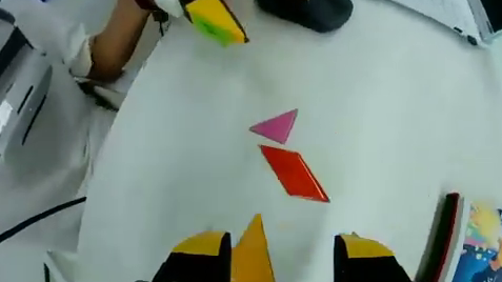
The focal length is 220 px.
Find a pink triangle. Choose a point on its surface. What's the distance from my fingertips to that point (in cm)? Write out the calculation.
Where the fingertips would meet: at (299, 221), depth ≈ 12.8 cm
Pink triangle: at (276, 126), depth ≈ 17.2 cm
Forward = object depth - fingertip depth = 17.2 - 12.8 = 4.4 cm
Right of the fingertips ≈ -1.5 cm
Down from the fingertips ≈ -5.9 cm
Total distance = √(forward² + right² + down²) = √(4.4² + (-1.5)² + (-5.9)²) = 7.5 cm
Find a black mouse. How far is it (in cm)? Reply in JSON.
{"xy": [328, 7], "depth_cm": 18.1}
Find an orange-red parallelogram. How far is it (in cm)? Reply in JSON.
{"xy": [294, 173], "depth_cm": 16.2}
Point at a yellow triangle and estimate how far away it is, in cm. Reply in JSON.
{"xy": [253, 264], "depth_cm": 14.2}
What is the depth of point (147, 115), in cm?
17.7
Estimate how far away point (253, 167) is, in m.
0.16
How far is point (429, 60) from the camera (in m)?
0.19
